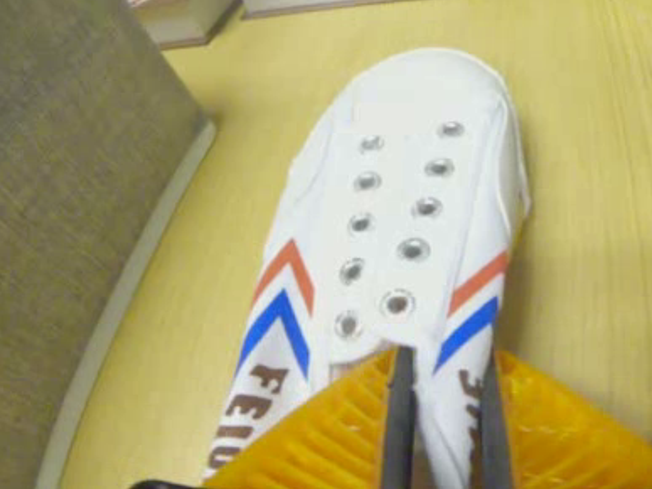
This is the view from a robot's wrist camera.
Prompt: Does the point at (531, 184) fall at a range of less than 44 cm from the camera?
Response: Yes.

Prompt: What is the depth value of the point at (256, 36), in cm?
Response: The depth is 35.3 cm.

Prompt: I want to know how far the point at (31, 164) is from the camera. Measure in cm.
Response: It's 19.4 cm away.

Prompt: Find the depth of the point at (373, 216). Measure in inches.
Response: I'd estimate 6.7 in.

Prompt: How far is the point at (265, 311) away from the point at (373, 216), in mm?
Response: ~48 mm

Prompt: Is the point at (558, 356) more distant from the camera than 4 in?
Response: Yes.

